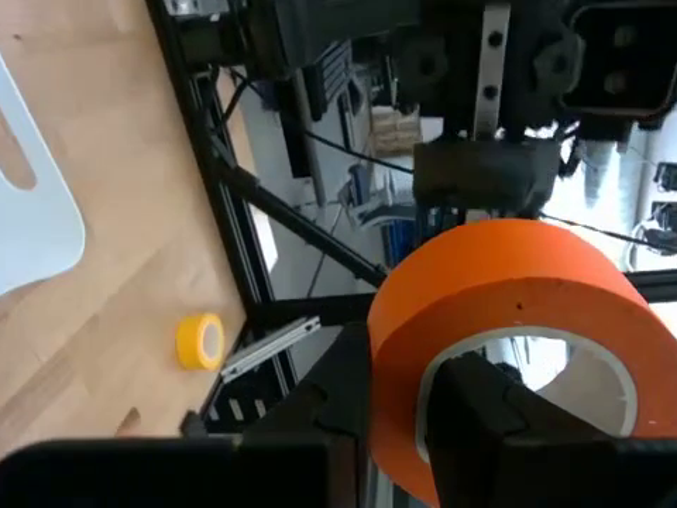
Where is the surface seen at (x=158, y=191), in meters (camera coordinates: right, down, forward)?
(-0.186, -0.065, 0.477)

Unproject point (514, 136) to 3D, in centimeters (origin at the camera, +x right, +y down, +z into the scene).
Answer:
(8.0, -5.4, 20.7)

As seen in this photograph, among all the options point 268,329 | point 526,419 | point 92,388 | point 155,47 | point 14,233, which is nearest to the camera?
point 526,419

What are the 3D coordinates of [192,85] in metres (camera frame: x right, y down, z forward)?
(-0.166, -0.191, 0.522)

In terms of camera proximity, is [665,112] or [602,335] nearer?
[602,335]

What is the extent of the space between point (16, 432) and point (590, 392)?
1.116 ft

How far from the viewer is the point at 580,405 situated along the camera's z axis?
0.10 m

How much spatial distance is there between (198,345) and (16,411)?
0.647ft

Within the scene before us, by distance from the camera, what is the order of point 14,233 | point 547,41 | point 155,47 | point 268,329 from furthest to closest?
point 268,329, point 155,47, point 14,233, point 547,41

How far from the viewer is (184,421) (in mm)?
485

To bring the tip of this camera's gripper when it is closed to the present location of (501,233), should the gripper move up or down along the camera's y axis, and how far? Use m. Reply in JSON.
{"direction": "up", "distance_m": 0.025}

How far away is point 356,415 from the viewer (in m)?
0.06

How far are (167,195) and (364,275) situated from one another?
26.5 cm

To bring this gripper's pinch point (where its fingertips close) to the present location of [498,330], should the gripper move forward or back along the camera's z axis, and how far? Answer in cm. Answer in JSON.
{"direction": "back", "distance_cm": 2.5}

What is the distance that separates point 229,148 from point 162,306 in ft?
0.79

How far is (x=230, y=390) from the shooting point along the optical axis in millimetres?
736

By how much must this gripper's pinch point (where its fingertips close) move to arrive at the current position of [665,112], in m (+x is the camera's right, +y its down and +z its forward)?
(0.130, -0.082, 0.086)

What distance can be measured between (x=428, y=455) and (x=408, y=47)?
6.80 inches

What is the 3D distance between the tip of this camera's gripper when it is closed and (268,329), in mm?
574

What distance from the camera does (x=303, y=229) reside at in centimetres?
59.0

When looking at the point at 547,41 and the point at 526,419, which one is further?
the point at 547,41

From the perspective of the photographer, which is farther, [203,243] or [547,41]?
[203,243]

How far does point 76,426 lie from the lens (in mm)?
345

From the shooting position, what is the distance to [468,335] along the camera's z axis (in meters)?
0.08

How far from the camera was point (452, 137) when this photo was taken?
20.9 centimetres

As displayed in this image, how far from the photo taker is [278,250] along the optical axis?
83.0cm

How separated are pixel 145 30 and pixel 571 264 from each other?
1.687ft
